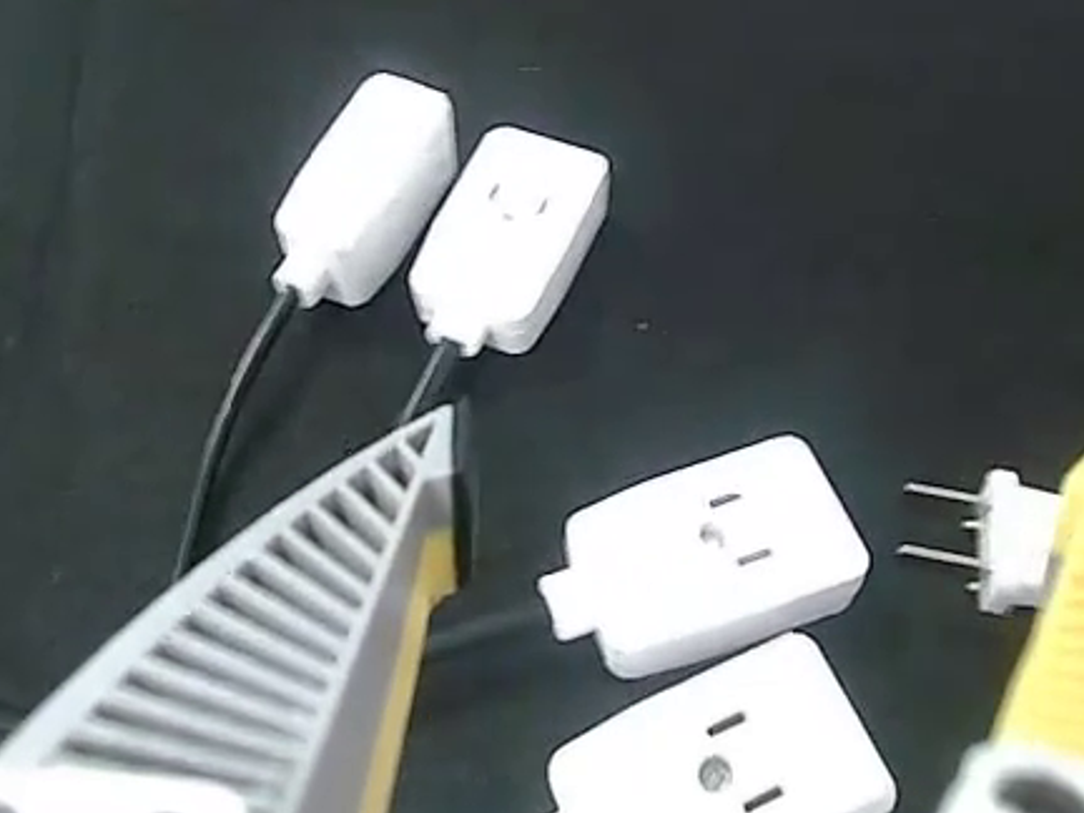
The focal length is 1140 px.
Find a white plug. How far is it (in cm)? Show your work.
Position in the image: (728, 553)
Edge pixels: (552, 616), (844, 509)
Size in the image = √((844 − 552)² + (616 − 509)²) = 311 px
Real size ≈ 6.1 cm
Distance from the camera = focal length × real size / size in the image = 1140 × 6.1 / 311 = 22.4 cm
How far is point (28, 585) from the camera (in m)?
0.233
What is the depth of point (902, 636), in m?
0.230
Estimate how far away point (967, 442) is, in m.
0.260
